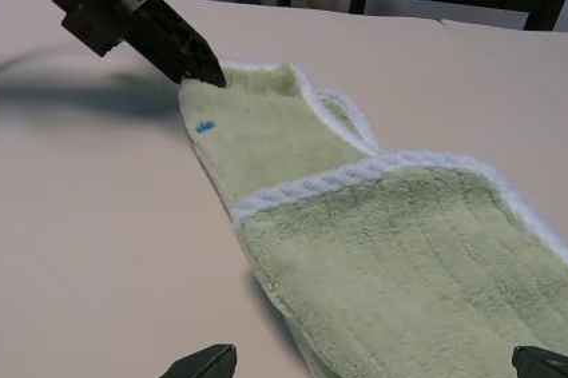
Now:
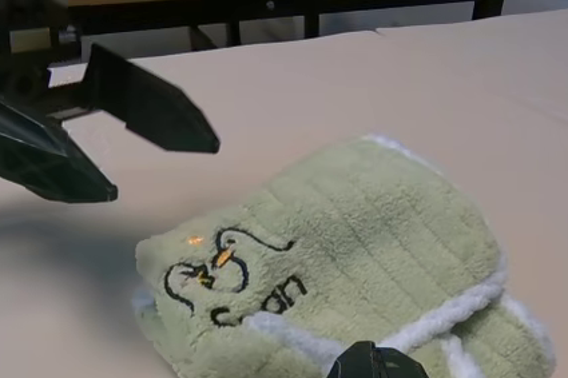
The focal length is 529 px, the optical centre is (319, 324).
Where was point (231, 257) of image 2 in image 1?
moved
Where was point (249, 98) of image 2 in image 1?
[303, 58]
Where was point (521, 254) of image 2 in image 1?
out of view
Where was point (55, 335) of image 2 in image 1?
[101, 261]
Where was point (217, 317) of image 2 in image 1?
moved
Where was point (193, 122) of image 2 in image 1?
moved
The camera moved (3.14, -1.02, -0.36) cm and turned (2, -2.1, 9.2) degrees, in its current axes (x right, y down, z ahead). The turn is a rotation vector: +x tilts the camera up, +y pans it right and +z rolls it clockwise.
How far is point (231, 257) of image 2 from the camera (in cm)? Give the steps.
Same point in image 1: it moved, so can't triangulate
Depth by eye ≈ 20.3 cm
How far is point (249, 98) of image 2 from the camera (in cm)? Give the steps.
Same point in image 1: (303, 58)
Lens distortion: small
Without the rotation = (303, 58) rotated by (-2, 2.1, -9.2) degrees = (282, 85)
Shift in x = 282 - 249 = 33 px
Pixels from centre = 282 - 319 = -37 px
Depth = (focal length · move right - pixels from centre · move ahead) / shift = (529 · 3.14 - (-37) · (-0.36)) / 33 = (1661.06 - 13.32) / 33 = 1647.74 / 33 = 49.9 cm
